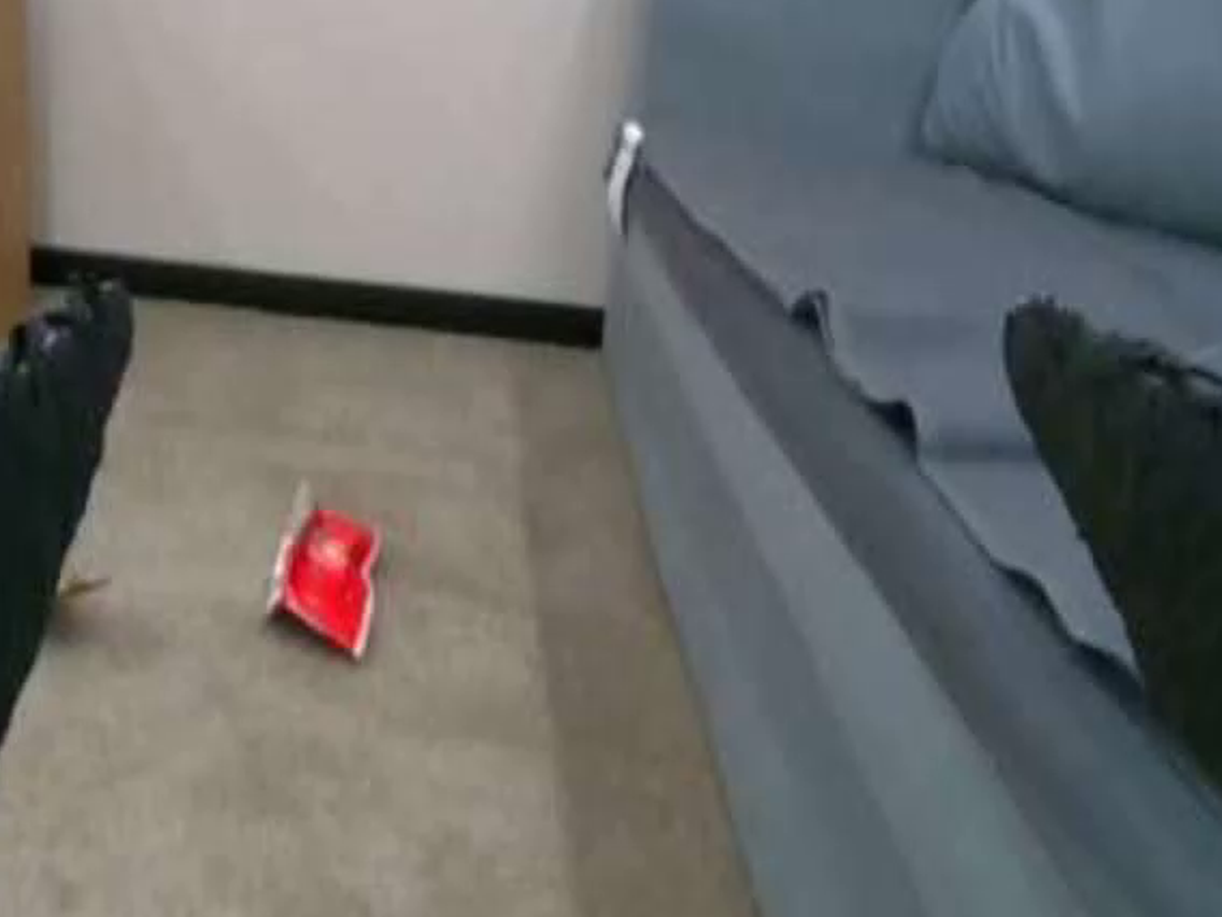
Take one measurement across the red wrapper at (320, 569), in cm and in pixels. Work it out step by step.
Real size ≈ 9.0 cm
Edges: (279, 555), (372, 587)
Size in pixels = sqrt((372 - 279)^2 + (587 - 555)^2) = 98 px
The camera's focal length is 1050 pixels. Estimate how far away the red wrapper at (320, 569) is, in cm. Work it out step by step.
Depth = focal length * real size / size in pixels = 1050 * 9.0 / 98 = 96.4 cm
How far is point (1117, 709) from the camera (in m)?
0.339
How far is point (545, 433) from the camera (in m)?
1.318
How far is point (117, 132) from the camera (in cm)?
150.5
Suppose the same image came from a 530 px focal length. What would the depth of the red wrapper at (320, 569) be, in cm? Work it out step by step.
Depth = focal length * real size / size in pixels = 530 * 9.0 / 98 = 48.7 cm
